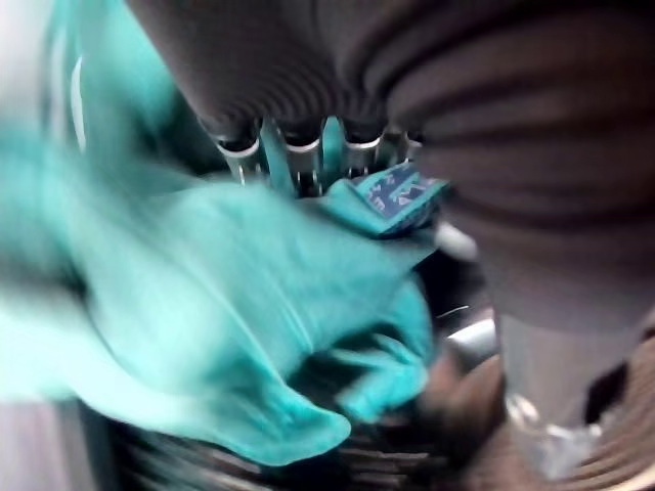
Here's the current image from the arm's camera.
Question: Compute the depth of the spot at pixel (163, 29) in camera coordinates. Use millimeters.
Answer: Roughly 60 millimeters from the viewpoint.

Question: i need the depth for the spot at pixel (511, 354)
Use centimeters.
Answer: It's roughly 8.6 centimeters from the lens.

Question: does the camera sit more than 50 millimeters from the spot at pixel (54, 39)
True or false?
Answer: True.

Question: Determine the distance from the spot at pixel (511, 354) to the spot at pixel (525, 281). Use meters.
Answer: 0.027 meters or so.

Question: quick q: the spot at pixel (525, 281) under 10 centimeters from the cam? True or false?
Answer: True.

